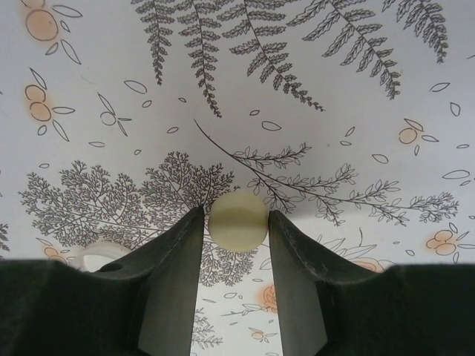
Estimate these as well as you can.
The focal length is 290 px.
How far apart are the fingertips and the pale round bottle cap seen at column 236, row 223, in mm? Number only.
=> 11
